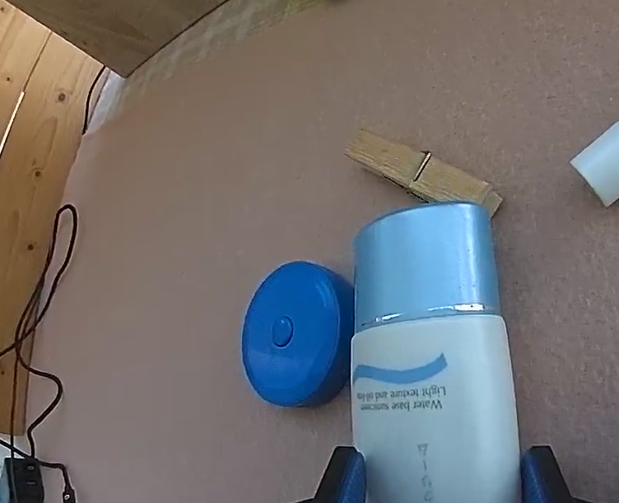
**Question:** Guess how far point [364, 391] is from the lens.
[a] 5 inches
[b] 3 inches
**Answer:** a

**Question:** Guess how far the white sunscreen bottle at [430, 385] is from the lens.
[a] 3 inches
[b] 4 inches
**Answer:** b

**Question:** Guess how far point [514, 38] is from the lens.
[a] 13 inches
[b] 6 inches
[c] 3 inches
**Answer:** b

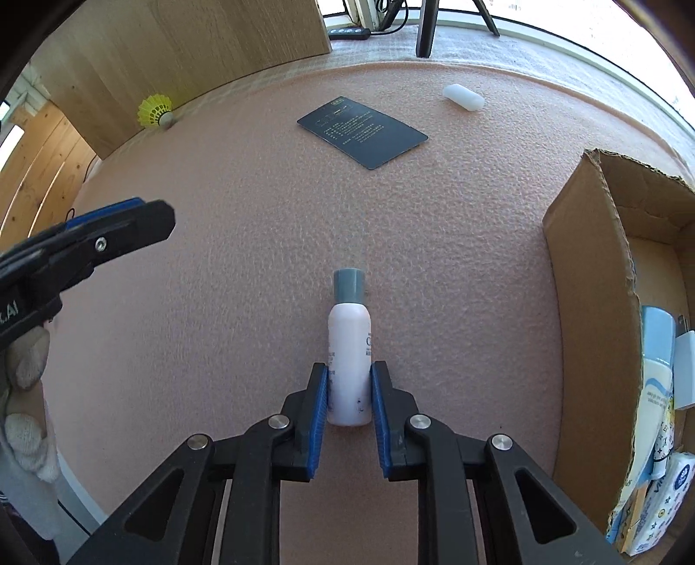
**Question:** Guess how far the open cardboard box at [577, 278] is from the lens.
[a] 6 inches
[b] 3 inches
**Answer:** b

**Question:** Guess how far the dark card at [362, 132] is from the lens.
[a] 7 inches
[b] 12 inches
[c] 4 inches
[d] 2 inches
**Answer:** a

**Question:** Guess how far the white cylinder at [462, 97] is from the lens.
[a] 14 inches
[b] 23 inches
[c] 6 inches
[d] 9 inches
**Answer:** c

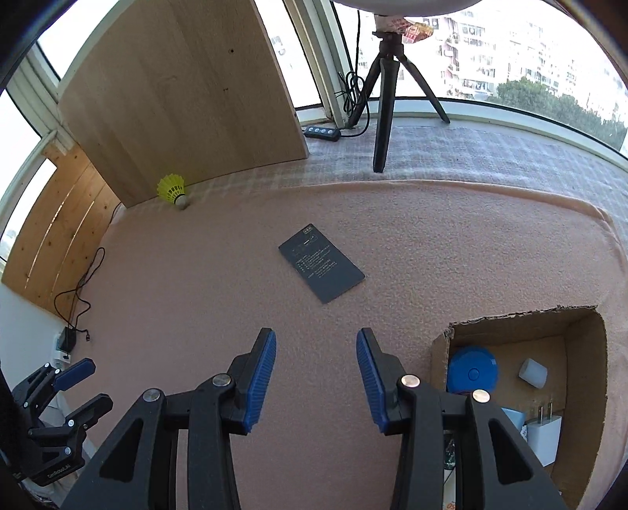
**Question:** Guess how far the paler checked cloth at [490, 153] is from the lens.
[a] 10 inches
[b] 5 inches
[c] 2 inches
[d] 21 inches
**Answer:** a

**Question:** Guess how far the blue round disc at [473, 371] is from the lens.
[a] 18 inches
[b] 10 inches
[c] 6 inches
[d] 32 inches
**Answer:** c

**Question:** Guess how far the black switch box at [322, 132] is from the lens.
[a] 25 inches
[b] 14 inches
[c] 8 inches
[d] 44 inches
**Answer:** b

